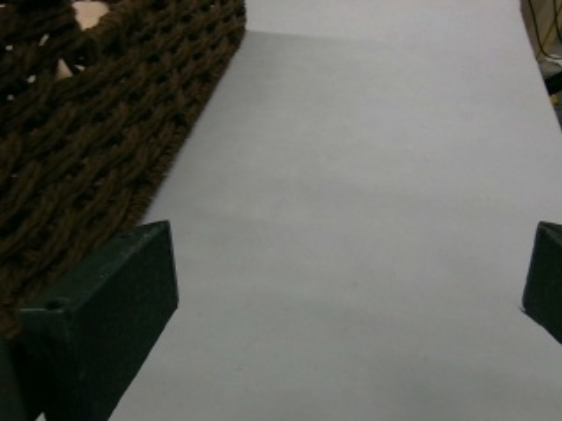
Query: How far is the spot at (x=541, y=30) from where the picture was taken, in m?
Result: 1.296
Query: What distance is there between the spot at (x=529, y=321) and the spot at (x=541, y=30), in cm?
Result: 158.5
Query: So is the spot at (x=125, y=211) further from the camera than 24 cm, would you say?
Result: no
